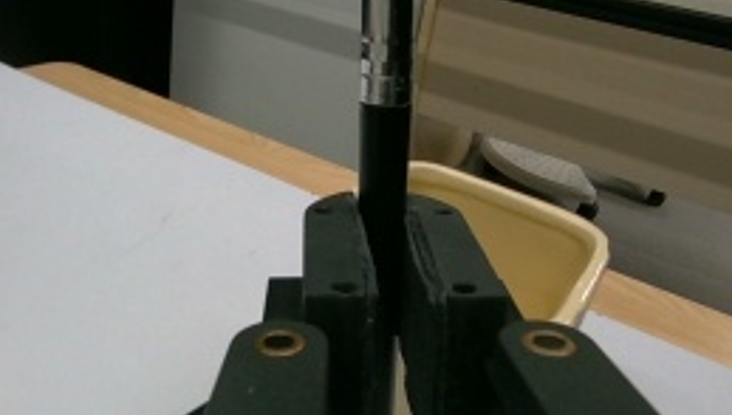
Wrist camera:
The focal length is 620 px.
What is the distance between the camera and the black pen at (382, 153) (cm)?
About 8.1 centimetres.

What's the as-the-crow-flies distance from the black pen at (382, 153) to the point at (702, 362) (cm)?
About 32.5 centimetres.

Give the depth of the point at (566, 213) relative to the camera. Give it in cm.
About 21.9 centimetres.

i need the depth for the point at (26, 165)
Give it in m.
About 0.410 metres.

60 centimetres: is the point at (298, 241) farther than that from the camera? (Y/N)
N.

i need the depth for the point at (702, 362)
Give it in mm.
About 338 millimetres.

